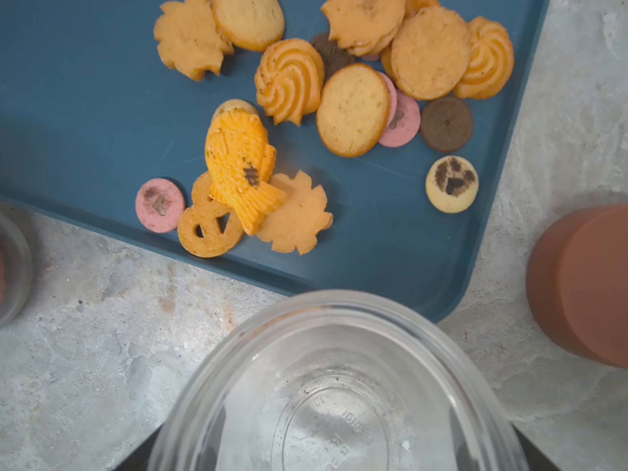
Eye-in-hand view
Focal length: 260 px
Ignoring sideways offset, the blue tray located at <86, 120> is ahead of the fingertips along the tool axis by 12.1 cm.
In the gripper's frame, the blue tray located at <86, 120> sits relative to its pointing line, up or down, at 8.2 cm up.
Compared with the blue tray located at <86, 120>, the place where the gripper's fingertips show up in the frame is lower.
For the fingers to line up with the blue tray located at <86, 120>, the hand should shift 16.0 cm left.
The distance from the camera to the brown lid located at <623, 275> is 14.3 cm.
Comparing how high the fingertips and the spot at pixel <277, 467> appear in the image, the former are higher.
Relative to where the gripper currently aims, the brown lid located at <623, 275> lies 15.5 cm right and 1.3 cm up.
